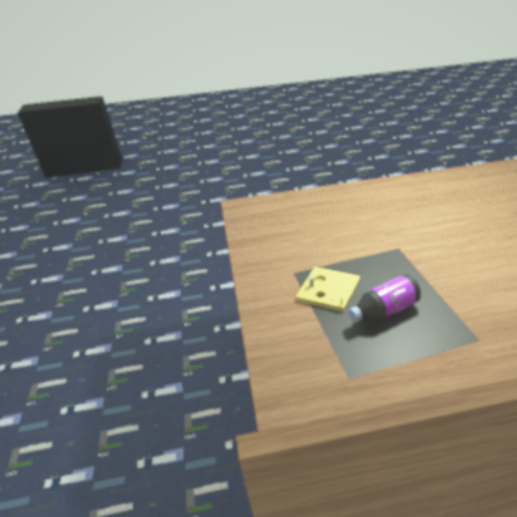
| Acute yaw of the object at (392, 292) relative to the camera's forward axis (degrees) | 67 |
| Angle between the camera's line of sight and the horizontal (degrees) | 35 |
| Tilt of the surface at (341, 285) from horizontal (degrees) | 0 |
